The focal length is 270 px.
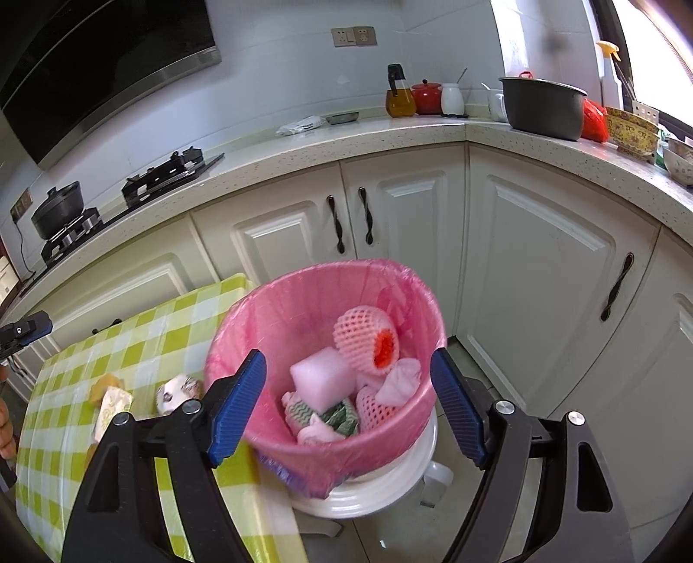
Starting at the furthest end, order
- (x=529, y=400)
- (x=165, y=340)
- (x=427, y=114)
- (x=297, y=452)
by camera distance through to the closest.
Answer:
(x=427, y=114) → (x=529, y=400) → (x=165, y=340) → (x=297, y=452)

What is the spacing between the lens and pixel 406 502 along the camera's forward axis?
563 millimetres

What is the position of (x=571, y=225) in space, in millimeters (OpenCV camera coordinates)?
(371, -101, 318)

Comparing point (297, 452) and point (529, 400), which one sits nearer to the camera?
point (297, 452)

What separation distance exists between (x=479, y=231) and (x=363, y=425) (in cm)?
51.2

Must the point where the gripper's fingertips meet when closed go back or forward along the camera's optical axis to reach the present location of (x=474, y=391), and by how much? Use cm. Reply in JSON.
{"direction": "back", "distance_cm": 4.9}

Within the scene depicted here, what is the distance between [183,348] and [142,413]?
0.131 metres

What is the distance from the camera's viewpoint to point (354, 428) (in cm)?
31.5

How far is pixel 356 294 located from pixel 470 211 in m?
0.426

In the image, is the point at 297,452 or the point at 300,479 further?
the point at 300,479

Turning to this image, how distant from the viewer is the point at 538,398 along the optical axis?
0.500 meters

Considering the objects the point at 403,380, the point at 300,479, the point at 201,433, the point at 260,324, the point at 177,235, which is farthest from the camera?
the point at 177,235

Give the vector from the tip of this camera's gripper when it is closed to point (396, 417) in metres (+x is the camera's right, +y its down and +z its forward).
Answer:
(0.033, 0.055, 0.039)

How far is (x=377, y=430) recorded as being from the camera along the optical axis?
0.535 feet

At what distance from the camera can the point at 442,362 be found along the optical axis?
100 millimetres

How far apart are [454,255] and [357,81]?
765mm

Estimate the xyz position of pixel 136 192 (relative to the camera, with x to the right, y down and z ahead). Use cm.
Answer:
(-55.6, -24.9, 50.6)

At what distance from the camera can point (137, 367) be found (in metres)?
0.337

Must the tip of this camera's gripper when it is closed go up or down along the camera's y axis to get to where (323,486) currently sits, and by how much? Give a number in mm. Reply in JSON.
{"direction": "down", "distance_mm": 146}

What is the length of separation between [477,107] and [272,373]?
870mm

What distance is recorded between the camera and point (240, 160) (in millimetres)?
460

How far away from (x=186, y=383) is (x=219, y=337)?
0.258 feet

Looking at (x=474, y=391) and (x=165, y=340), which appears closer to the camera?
(x=474, y=391)

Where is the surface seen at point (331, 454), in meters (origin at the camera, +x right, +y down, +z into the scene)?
(-0.011, 0.115, 0.157)

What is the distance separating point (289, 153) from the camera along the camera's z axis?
395mm

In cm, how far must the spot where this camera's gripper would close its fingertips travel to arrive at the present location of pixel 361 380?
23.7

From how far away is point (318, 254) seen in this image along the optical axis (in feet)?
1.827
